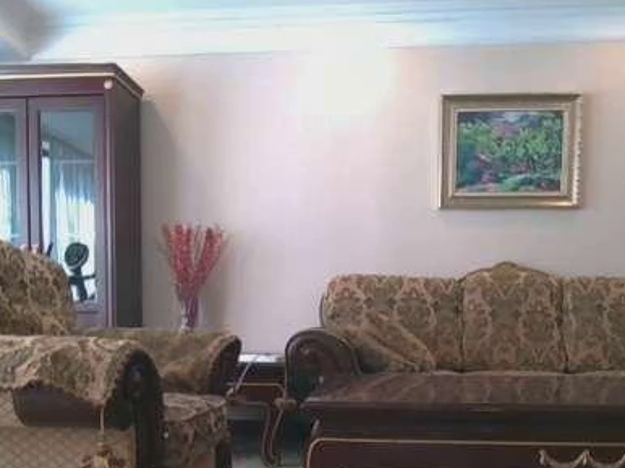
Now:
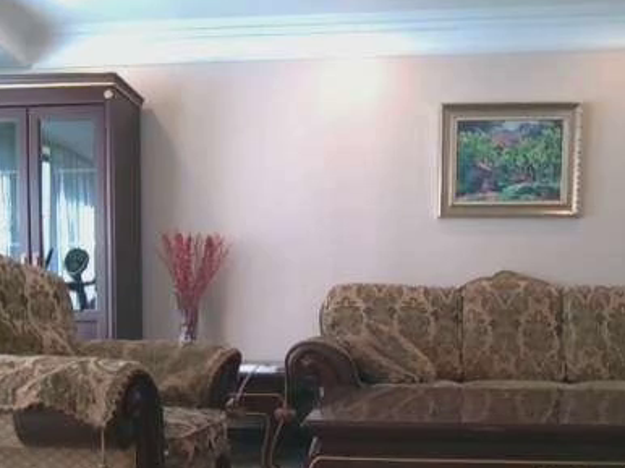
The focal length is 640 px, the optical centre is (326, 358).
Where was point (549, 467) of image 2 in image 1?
[550, 448]
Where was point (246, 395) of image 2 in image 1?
[247, 385]
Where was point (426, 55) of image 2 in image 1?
[426, 47]
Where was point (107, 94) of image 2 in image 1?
[107, 85]
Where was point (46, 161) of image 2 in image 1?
[45, 153]
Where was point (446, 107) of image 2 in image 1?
[446, 98]
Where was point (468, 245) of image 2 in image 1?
[468, 236]
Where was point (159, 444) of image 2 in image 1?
[159, 426]
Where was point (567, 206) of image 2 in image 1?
[567, 197]
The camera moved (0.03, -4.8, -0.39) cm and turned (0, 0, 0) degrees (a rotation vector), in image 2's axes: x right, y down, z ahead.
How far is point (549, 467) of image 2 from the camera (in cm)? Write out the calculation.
Same point in image 1: (550, 448)
Lens distortion: small
Without the rotation = (550, 448) rotated by (0, 0, 0) degrees = (550, 448)
Shift in y = 448 - 467 = -19 px
Pixels from centre = 448 - 358 = 90 px
Depth = (focal length · move down - pixels from centre · move ahead) / shift = (640 · (-4.8) - 90 · (-0.39)) / (-19) = (-3072 - (-35.1)) / (-19) = -3036.9 / (-19) = 159.8 cm
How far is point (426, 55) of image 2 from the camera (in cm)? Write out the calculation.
Same point in image 1: (426, 47)
Lens distortion: small
Without the rotation = (426, 47) rotated by (0, 0, 0) degrees = (426, 47)
Shift in y = 47 - 55 = -8 px, too small to triangulate
Depth ≈ 360.4 cm
